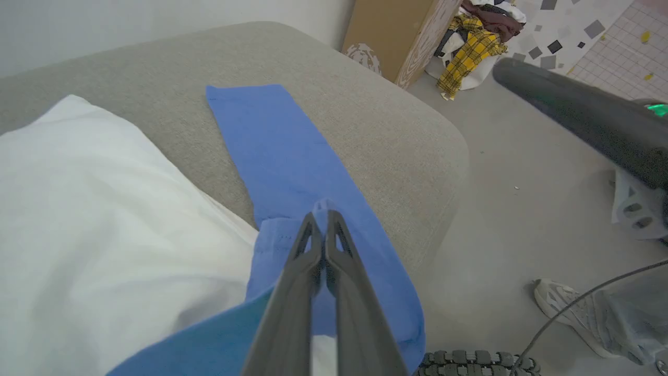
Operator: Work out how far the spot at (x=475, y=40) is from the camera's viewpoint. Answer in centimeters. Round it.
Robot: 118 centimeters
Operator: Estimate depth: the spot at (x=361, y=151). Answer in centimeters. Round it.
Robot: 32 centimeters
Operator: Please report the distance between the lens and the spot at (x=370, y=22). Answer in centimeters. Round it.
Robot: 90 centimeters
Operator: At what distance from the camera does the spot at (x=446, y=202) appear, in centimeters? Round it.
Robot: 33 centimeters
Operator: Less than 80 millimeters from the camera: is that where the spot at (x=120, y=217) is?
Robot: No
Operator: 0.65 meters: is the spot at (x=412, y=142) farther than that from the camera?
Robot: No
